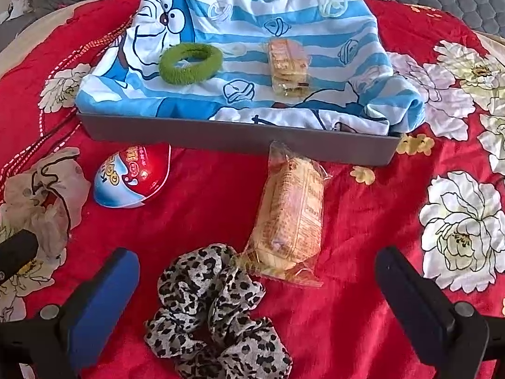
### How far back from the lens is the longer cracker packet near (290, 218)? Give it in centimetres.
17.0cm, roughly.

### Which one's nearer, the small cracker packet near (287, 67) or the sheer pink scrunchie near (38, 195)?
The sheer pink scrunchie is closest.

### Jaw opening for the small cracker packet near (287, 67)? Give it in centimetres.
Around 3.7cm across.

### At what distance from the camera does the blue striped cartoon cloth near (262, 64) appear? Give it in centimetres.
Estimated at 31.7cm.

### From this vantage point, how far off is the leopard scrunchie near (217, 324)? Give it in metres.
Close to 0.151m.

